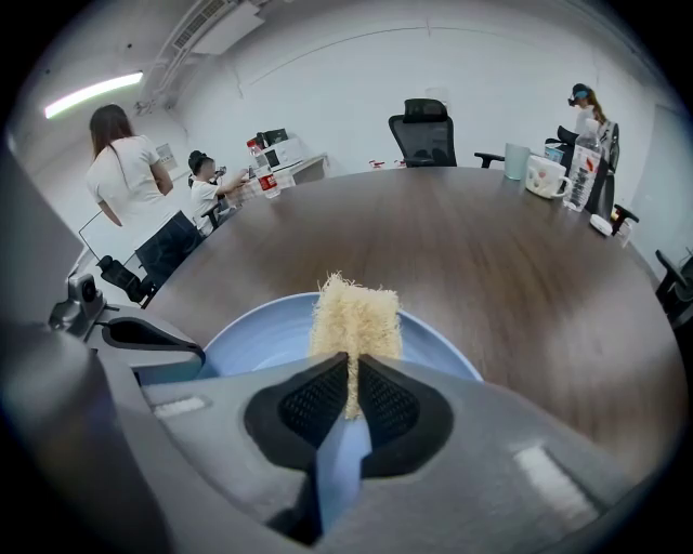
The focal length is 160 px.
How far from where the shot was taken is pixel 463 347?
113mm

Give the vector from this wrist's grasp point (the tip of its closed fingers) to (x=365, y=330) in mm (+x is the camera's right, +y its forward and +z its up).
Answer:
(20, 12, 8)

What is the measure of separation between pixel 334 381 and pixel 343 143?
2.780 metres

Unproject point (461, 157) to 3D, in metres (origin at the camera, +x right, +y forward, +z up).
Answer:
(1.564, 1.715, 1.551)

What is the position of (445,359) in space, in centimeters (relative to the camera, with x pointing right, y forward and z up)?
(6.8, 9.5, -6.2)

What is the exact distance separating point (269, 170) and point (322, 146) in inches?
87.12

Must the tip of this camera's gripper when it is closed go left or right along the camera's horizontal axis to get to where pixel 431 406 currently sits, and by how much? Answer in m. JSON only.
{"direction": "right", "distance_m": 0.037}

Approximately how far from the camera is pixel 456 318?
13.3 cm

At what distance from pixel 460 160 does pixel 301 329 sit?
108.55 inches

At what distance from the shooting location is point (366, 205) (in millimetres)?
344

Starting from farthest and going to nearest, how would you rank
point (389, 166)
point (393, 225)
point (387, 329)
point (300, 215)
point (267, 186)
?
1. point (389, 166)
2. point (267, 186)
3. point (300, 215)
4. point (393, 225)
5. point (387, 329)

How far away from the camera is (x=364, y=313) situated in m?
0.123

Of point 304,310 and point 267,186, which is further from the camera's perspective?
point 267,186

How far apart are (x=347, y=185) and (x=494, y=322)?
0.501 metres

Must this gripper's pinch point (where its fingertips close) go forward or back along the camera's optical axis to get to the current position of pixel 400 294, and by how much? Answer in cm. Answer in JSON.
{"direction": "forward", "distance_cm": 6.1}

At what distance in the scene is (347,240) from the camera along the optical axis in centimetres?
26.0

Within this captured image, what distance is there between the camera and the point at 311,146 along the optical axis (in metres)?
2.194

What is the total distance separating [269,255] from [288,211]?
201mm

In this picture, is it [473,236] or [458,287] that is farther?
[473,236]

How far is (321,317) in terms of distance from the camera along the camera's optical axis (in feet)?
0.411

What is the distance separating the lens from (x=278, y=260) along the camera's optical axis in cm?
26.6

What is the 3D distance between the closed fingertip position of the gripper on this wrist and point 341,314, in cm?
2.6

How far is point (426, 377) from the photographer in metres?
0.066

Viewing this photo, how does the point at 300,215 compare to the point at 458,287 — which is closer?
the point at 458,287

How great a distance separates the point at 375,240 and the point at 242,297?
22.0 cm

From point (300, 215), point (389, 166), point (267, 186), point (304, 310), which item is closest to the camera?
point (304, 310)

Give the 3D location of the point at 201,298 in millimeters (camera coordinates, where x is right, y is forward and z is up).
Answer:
(-272, 244, -52)
